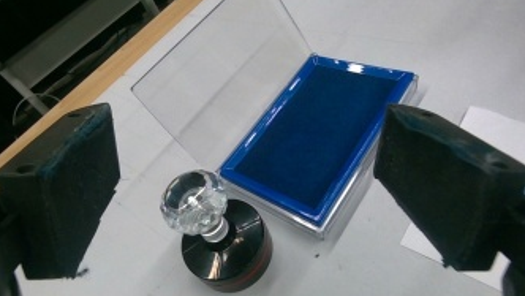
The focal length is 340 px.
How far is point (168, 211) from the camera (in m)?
0.17
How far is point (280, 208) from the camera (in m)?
0.21
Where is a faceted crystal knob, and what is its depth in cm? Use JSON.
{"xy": [193, 206], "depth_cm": 16.9}
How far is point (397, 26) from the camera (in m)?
0.30
